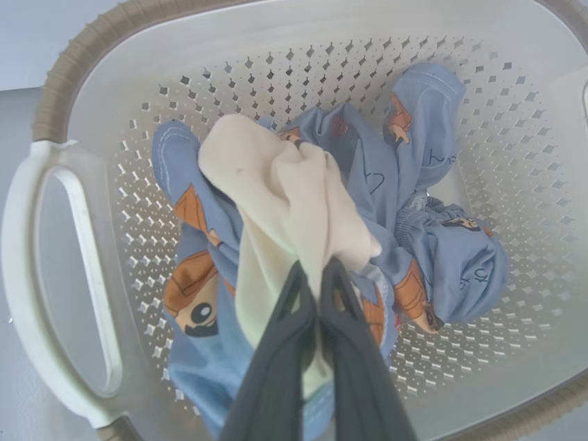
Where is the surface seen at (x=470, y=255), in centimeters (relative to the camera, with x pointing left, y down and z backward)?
(-10.2, 2.1, -19.4)

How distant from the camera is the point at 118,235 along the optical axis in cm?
18.1

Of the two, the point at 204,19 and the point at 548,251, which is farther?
the point at 548,251

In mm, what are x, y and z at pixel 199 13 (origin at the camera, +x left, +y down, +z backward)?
(42, -92, -155)

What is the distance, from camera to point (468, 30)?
18.3 centimetres

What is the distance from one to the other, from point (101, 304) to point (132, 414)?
49 mm

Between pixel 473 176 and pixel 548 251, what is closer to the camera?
pixel 548 251

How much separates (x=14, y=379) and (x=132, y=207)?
18.4cm

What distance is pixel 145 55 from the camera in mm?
163

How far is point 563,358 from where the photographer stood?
18.0 centimetres

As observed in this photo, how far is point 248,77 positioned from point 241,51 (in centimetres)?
1.9

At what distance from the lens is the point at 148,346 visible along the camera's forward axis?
0.179 metres

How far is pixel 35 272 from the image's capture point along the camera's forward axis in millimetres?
132

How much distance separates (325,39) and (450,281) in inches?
5.88

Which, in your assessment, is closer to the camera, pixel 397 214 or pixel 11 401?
pixel 397 214

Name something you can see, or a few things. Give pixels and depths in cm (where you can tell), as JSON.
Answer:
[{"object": "cream cloth", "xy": [280, 185]}, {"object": "blue garments", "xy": [431, 144], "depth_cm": 22.4}, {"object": "basket", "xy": [507, 68], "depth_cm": 19.8}]

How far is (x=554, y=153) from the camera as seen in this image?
20.3 cm

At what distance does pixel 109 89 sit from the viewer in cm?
16.2
